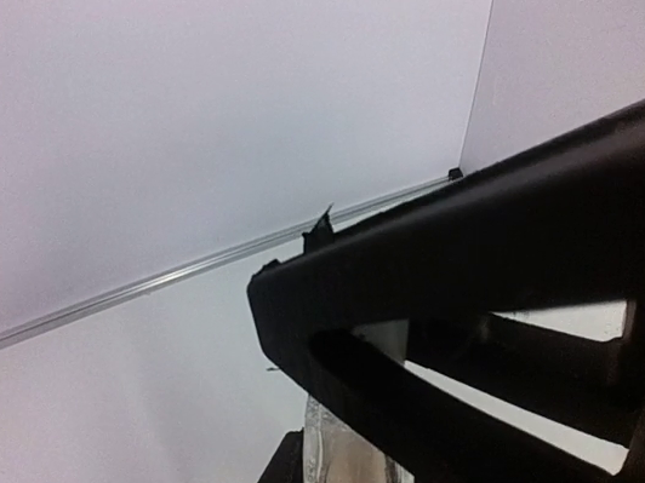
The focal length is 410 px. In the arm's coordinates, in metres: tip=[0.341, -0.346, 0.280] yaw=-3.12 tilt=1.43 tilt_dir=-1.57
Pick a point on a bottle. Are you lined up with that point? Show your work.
Bottle: at (353, 469)
Where the gripper would land if it went straight down: below the picture
Error right in the picture ≈ -0.004 m
Error up in the picture ≈ -0.016 m (as if seen from straight overhead; perspective puts the point's pixel above the landing spot)
Picture right, in the arm's axes = (cos(yaw), sin(yaw)) = (cos(-3.12), sin(-3.12)) = (-1.000, -0.022)
Picture up, in the arm's axes = (-sin(yaw), cos(yaw)) = (0.022, -1.000)
Move = error right × picture right + error up × picture up = -0.004 × (-1.000, -0.022) + (-0.016) × (0.022, -1.000) = (0.004, 0.016) m
Target = tip + move = (0.341, -0.346) + (0.004, 0.016) = (0.345, -0.330) m
Distance to move = √(0.004² + 0.016²) = 0.016 m
Lined up (within 0.02 m)? 0.016 < 0.02, so yes
